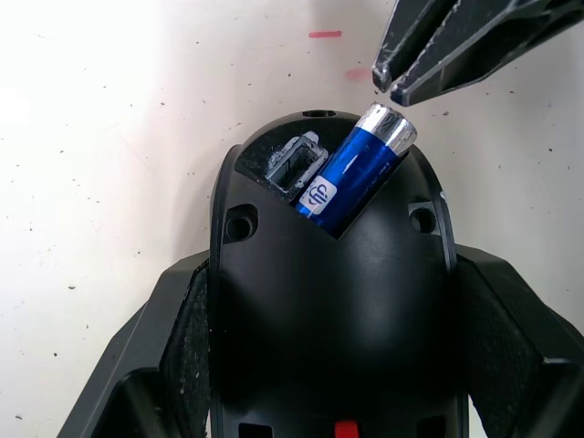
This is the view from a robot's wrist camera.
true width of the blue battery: 0.5 inches
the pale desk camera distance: 4.4 inches
